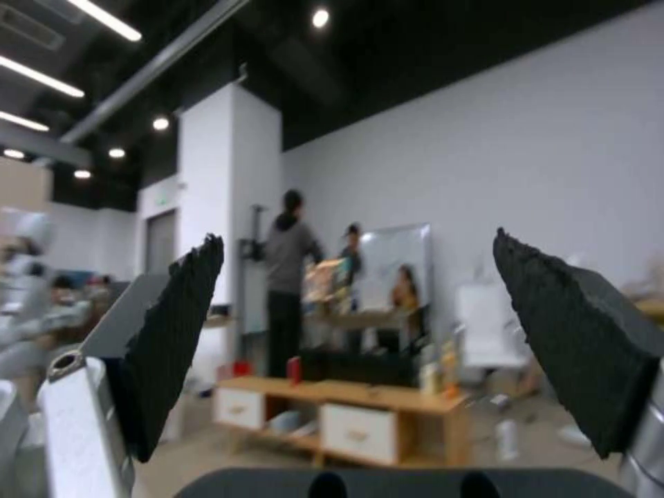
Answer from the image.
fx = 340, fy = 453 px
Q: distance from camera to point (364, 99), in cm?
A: It's about 544.5 cm away.
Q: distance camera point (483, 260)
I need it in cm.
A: Roughly 433.6 cm from the viewpoint.
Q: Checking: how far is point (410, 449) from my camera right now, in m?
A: Estimated at 1.753 m.
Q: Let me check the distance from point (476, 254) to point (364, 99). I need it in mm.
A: roughly 2518 mm
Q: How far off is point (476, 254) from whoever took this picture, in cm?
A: The depth is 440.0 cm.
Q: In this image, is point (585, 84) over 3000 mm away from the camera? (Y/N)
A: Y.
